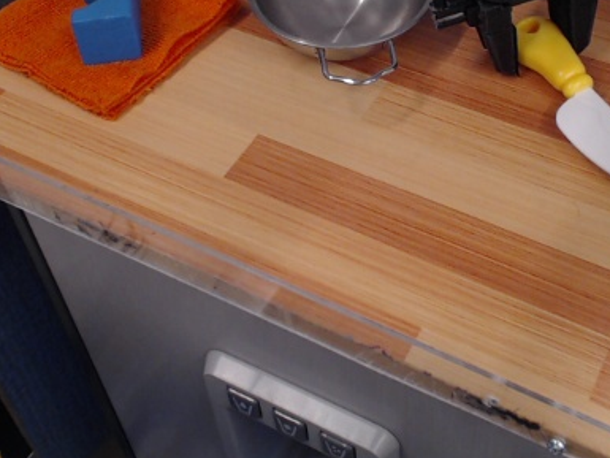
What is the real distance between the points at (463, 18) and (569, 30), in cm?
6.2
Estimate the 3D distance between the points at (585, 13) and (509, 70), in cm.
4.7
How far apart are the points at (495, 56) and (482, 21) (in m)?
0.025
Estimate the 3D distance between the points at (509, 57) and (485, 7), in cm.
3.7
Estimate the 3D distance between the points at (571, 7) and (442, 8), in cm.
6.6
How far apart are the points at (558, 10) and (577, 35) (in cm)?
2.4
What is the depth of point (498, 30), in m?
0.464
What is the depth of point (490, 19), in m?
0.458
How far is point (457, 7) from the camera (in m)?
0.461
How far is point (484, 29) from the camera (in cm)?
46.3
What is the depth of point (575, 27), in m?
0.479
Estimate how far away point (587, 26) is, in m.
0.478
